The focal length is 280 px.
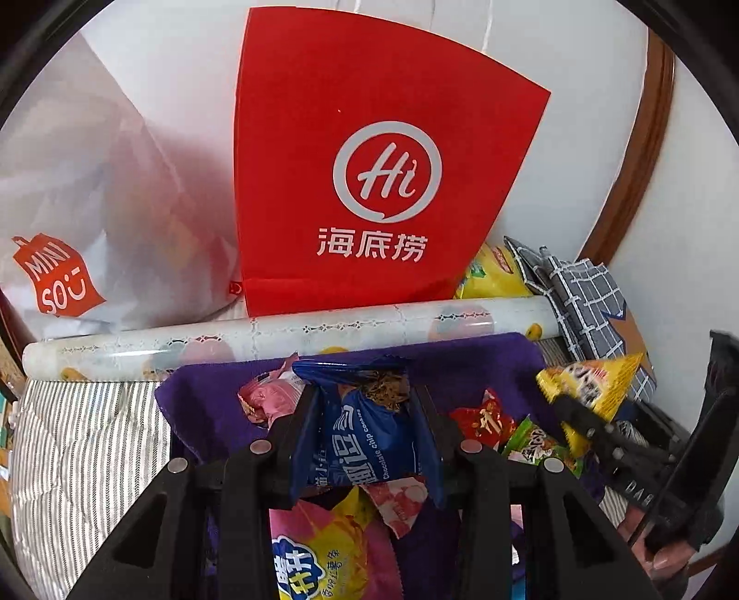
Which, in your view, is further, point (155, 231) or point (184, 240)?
point (184, 240)

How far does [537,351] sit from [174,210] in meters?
0.376

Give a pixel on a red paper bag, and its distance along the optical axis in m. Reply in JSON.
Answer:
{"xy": [369, 184], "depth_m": 0.193}

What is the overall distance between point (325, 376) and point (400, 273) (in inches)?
6.55

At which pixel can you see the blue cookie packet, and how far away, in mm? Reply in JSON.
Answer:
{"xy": [365, 438], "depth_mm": 105}

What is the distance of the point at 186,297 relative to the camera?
0.688 feet

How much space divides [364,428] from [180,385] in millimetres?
142

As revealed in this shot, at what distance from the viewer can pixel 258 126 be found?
0.141m

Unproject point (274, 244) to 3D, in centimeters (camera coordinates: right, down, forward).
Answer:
(-7.2, -6.2, 21.5)

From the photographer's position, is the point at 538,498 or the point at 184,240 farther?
the point at 184,240

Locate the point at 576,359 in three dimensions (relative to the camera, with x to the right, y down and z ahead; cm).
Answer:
(27.6, 5.0, 29.1)

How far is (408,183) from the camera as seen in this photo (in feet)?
0.646

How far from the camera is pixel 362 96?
0.460 feet

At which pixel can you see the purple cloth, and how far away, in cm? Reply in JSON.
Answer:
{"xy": [217, 401], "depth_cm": 18.4}

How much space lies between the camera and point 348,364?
12.0 centimetres

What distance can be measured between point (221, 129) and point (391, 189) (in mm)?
194

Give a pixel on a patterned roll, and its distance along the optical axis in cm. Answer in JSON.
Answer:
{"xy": [277, 332], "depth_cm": 20.8}

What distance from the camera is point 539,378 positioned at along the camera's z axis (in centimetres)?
17.4

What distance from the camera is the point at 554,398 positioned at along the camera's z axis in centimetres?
15.9

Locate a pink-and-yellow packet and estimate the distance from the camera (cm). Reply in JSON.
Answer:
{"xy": [318, 554], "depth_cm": 9.5}

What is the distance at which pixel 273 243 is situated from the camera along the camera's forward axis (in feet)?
0.703

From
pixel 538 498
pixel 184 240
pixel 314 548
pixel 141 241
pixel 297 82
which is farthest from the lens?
pixel 184 240

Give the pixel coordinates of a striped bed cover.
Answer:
(78, 452)
